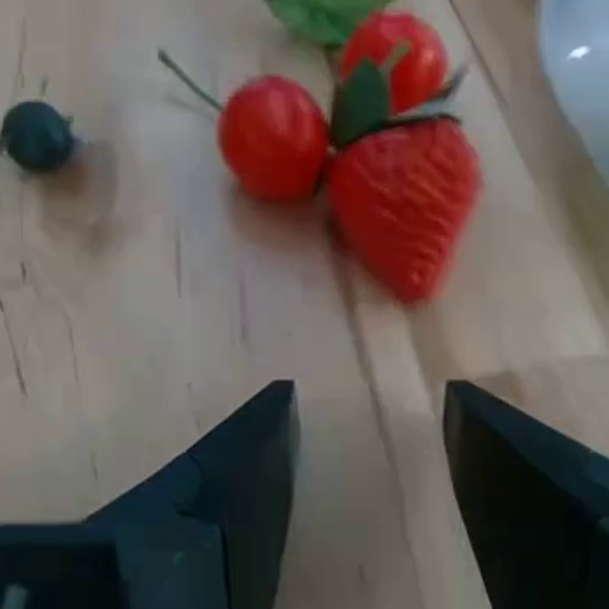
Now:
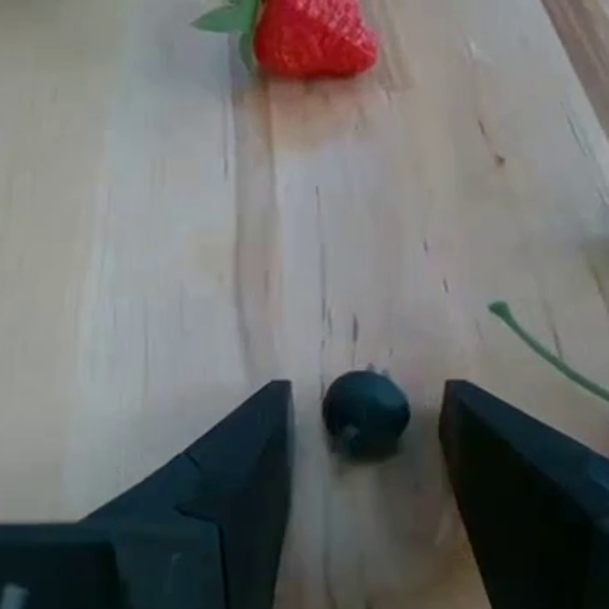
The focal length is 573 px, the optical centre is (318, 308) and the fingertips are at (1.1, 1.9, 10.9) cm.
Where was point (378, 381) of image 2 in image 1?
[49, 113]
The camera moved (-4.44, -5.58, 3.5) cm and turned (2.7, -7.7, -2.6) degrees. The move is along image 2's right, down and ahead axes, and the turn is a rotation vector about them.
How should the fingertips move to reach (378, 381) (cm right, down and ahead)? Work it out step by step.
Same point in image 1: (49, 113)
Lens distortion: small
Corrected for the turn = (49, 113) rotated by (-2.7, 7.7, 2.6) degrees = (149, 142)
Disparity in y = 142 - 381 = -239 px
Pixels from centre = 142 - 308 = -166 px
Depth = (focal length × move down - pixels from centre × move ahead) / disparity = (573 × (-5.58) - (-166) × 3.5) / (-239) = (-3197.34 - (-581)) / (-239) = -2616.34 / (-239) = 10.9 cm
Right of the camera = (x - centre x) × depth / focal length = (378 - 318) × 10.9 / 573 = 1.1 cm
Down from the camera = (y - centre y) × depth / focal length = (381 - 308) × 10.9 / 573 = 1.4 cm
Offset = (right, down, depth) - fingertips = (1.1, 1.4, 10.9) - (1.1, 1.9, 10.9) = (0.0, -0.5, 0.0) cm
Between the fingers? yes
